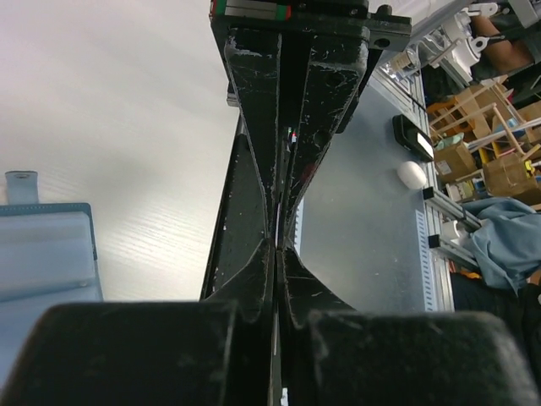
(1) Point (514, 172) and point (332, 183): which one is nearer to the camera?
Solution: Point (332, 183) is nearer the lens.
(2) Looking at this photo, is point (330, 273) or point (173, 202) farther from where the picture was taken?
Solution: Point (330, 273) is further away.
(3) Checking: how far is point (336, 160) from my camera right now?
Solution: Its depth is about 616 mm.
(4) Depth of point (104, 60) from the viewer?
Solution: Close to 383 mm.
(5) In the actual world, point (128, 81) is how far from point (173, 202)?
Solution: That's roughly 157 mm.
